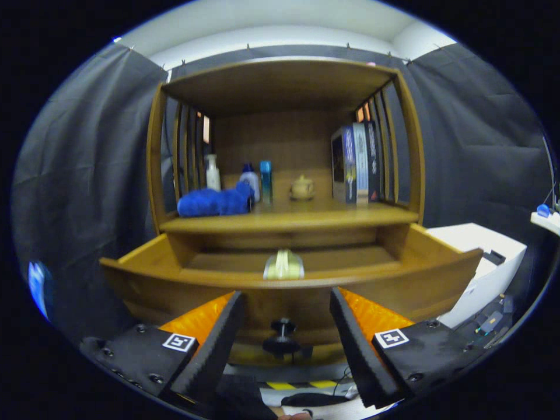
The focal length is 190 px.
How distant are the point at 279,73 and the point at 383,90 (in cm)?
28.9

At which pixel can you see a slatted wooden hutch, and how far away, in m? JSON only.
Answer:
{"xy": [282, 81], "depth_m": 0.377}

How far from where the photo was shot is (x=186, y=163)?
18.21 inches

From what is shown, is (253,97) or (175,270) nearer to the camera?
(175,270)

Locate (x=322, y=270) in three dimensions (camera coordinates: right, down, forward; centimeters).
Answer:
(8.8, 14.4, 36.2)

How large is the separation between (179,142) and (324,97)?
1.519ft

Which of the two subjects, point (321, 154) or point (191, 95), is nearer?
point (191, 95)

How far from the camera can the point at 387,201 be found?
0.46 meters

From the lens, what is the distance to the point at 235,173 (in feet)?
2.24

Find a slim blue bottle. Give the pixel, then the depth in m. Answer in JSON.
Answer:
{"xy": [265, 181], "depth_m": 0.611}

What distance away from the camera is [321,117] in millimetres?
620

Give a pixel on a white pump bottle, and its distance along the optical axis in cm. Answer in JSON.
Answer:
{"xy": [212, 173], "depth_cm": 58.3}

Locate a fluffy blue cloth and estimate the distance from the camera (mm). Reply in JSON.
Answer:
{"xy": [214, 202], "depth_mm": 401}

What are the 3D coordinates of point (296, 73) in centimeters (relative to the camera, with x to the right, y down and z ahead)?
(3.5, -38.0, 33.3)

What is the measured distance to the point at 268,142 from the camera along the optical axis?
65.3 cm

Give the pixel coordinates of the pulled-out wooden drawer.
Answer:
(153, 280)

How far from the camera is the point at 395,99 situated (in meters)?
0.83

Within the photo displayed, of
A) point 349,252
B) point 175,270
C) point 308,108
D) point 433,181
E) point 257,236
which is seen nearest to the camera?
point 175,270

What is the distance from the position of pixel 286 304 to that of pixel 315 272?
8.99 inches

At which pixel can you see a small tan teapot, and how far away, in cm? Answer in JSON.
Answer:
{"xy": [302, 187], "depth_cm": 60.3}

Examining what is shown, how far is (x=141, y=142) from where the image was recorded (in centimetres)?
79.8

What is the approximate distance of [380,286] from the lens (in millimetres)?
139

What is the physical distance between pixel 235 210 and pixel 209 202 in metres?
0.06
